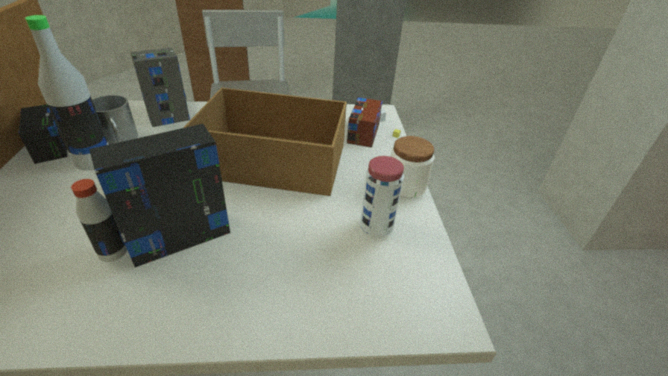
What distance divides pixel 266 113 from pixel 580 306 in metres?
1.609

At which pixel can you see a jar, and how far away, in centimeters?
[381, 195], 64.4 centimeters

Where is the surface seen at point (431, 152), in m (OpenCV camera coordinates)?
(0.191, -0.070, 0.752)

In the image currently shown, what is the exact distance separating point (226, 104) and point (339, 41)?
1.524m

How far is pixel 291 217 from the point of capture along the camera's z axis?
2.428 ft

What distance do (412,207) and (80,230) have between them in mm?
624

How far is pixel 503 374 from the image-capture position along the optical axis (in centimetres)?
141.8

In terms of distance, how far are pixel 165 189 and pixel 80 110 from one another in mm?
338

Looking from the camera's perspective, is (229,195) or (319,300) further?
(229,195)

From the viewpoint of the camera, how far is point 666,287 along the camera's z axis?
5.843 feet

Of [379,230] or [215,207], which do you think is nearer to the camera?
[215,207]

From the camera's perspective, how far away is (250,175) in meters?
0.795

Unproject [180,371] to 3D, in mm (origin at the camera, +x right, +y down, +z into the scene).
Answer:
(-208, 247, 517)

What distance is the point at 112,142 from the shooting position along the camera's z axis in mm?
892

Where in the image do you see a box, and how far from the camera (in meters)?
(163, 191), 0.577 meters

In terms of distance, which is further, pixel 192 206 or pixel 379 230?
pixel 379 230

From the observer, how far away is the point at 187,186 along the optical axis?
0.595 m

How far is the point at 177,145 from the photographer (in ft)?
1.847

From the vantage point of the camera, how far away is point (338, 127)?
0.781m
